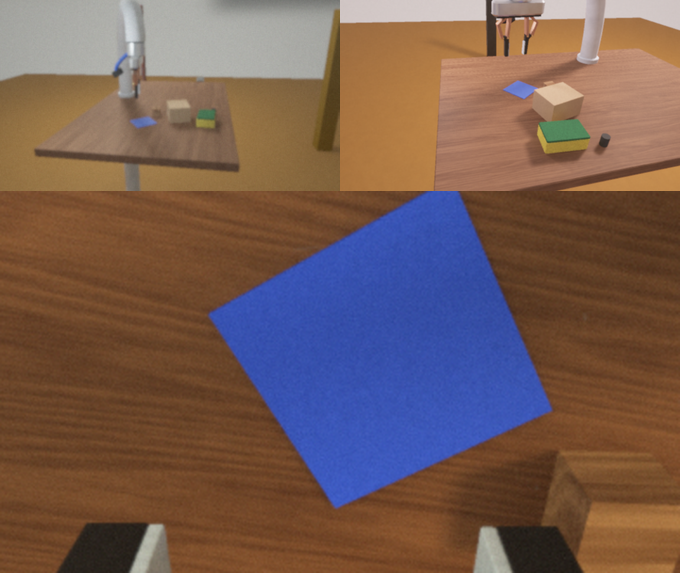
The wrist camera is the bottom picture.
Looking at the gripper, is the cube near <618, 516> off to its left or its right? right
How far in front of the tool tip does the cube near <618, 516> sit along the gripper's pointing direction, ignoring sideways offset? 0.084 meters
